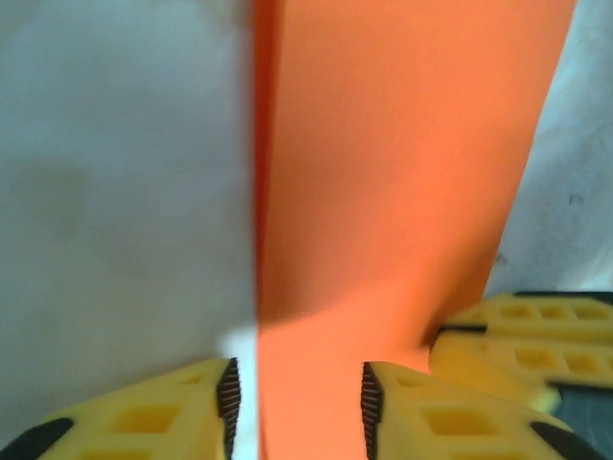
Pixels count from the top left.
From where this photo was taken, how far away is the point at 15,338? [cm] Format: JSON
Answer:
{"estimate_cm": 6.7}
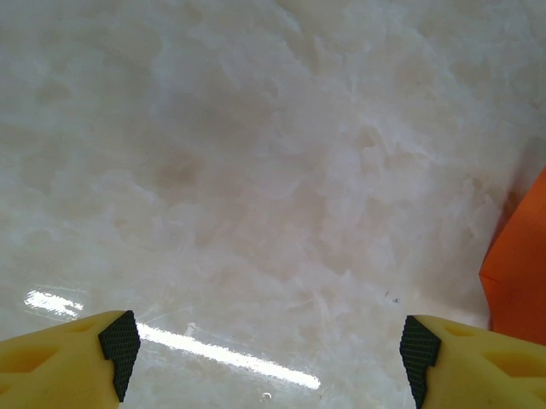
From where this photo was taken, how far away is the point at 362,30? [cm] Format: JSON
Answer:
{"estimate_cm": 20.0}
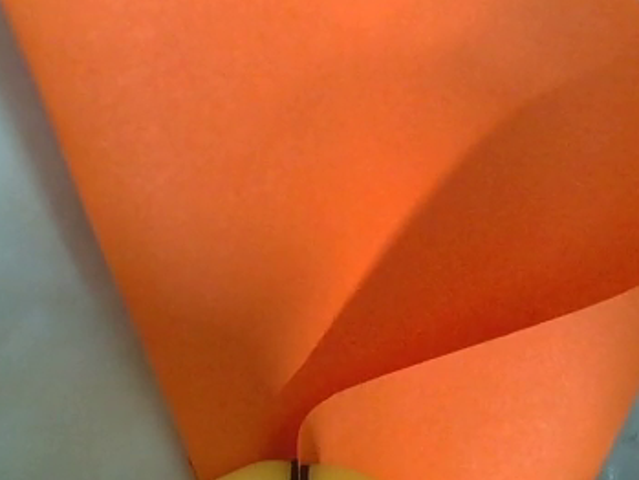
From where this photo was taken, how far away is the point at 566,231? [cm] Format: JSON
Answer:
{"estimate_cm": 12.0}
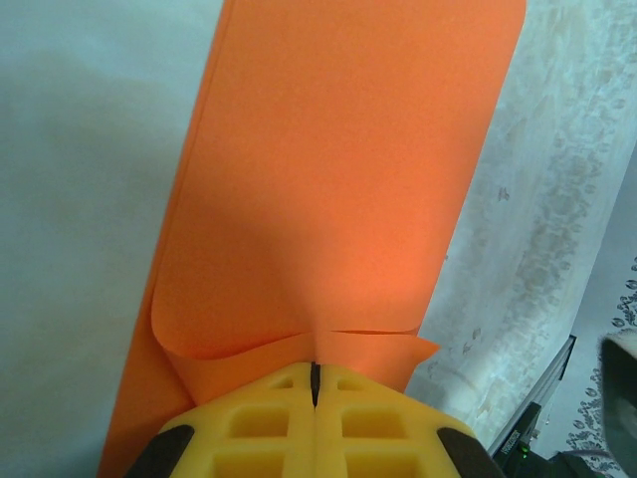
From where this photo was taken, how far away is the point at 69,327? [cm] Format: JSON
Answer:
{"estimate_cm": 5.2}
